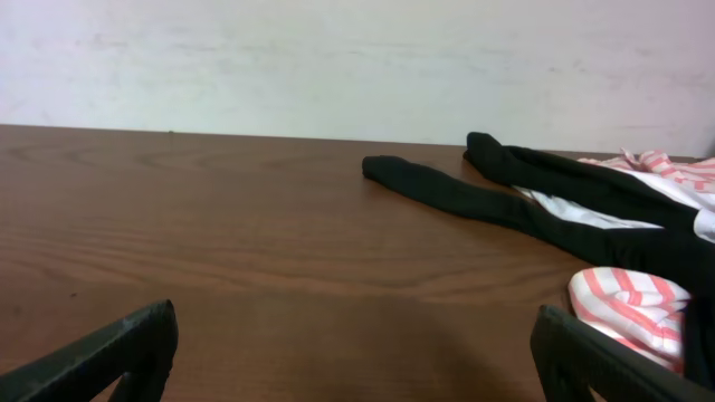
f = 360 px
Relative to the end effector, the striped garment at (x=627, y=302) falls on the right.
The gripper's remaining advance to be level with the striped garment at (x=627, y=302) is 14.6 centimeters.
Moving straight along its axis, the tool tip reaches the level of the black cloth at (x=607, y=190) after 29.2 centimeters.
Aligning the TCP with the black cloth at (x=607, y=190) requires a shift to the right.
